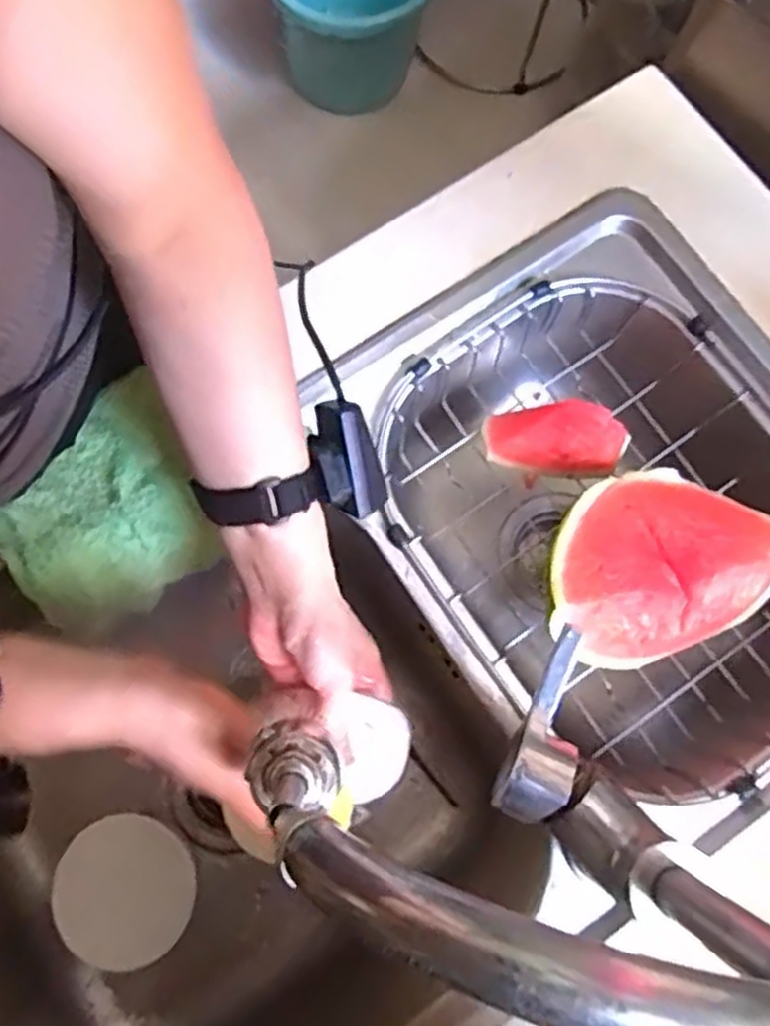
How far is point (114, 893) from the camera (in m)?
0.613
